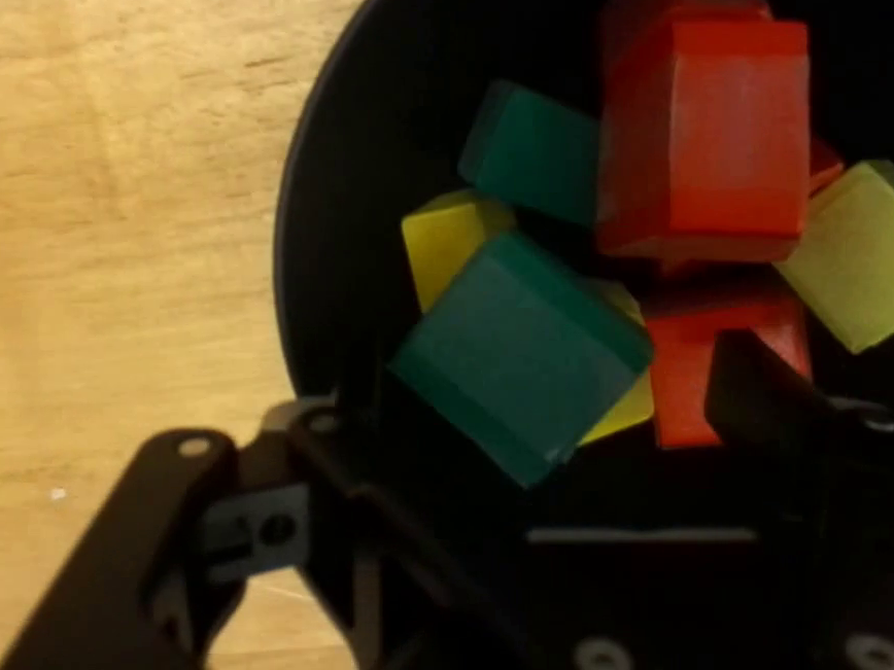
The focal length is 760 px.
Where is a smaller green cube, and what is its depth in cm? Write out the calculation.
Location: (536, 154)
Edge pixels: (521, 207), (558, 102)
Size in pixels = sqrt((558 - 521)^2 + (207 - 102)^2) = 111 px
True size ≈ 2.4 cm
Depth = focal length * true size / size in pixels = 760 * 2.4 / 111 = 16.4 cm
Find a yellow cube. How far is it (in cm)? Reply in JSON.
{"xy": [881, 253], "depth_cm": 16.5}
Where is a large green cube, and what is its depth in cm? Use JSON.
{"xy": [523, 356], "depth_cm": 15.0}
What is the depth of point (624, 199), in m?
0.15
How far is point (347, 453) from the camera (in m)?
0.11
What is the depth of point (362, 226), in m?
0.18
